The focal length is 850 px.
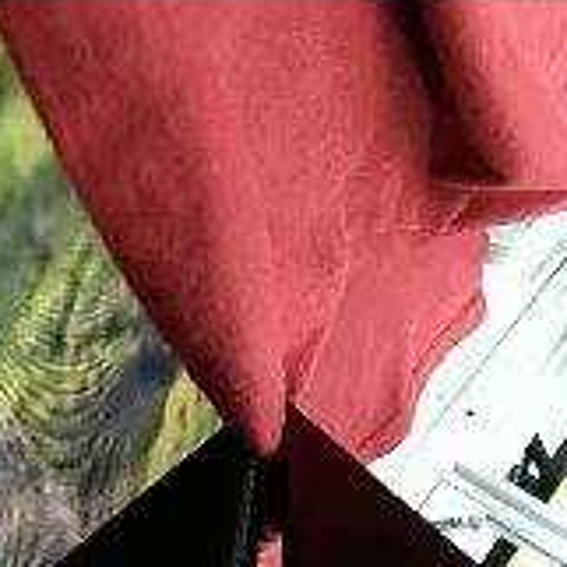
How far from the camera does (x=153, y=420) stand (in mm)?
217

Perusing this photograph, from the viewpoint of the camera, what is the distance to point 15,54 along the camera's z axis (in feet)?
0.441

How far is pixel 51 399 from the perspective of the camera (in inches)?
7.12

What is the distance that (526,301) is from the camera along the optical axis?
0.469 meters

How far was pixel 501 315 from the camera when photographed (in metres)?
0.442

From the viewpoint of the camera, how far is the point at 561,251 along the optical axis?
18.95 inches

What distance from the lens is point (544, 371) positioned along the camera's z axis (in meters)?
0.589
